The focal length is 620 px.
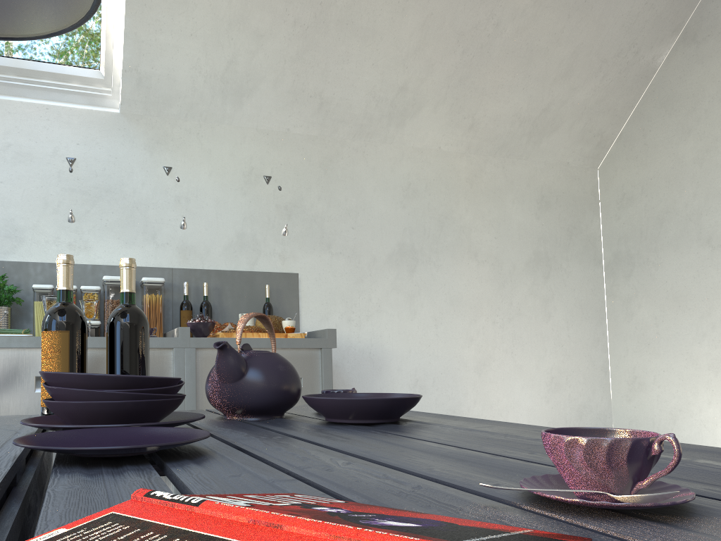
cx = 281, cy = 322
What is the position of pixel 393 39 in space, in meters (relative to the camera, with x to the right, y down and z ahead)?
(0.65, -1.65, 3.58)

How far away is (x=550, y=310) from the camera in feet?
14.3

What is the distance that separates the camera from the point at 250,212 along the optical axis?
12.2 ft

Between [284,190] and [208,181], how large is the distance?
479 mm

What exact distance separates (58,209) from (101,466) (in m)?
2.98

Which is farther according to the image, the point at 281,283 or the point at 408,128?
the point at 408,128

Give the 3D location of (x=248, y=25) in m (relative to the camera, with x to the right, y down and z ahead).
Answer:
(-0.18, -1.61, 3.35)

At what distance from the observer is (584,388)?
4.41m

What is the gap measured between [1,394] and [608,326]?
4055 mm

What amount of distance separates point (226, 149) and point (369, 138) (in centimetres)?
96

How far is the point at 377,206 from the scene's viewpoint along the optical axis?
3992 millimetres

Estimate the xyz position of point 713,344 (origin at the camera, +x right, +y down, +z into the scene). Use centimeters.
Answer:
(262, 13, 376)

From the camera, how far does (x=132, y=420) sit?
96 centimetres

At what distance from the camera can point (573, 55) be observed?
3913 mm

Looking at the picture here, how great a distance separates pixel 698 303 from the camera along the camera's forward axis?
3860mm

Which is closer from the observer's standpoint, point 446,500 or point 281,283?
point 446,500

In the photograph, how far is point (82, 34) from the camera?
11.0 feet

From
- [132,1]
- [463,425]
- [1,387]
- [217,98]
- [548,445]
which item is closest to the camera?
[548,445]

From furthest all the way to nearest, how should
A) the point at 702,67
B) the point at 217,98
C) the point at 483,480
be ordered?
the point at 702,67
the point at 217,98
the point at 483,480

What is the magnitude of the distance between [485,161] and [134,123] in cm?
238

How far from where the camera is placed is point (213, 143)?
12.1ft

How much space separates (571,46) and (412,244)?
1.57m
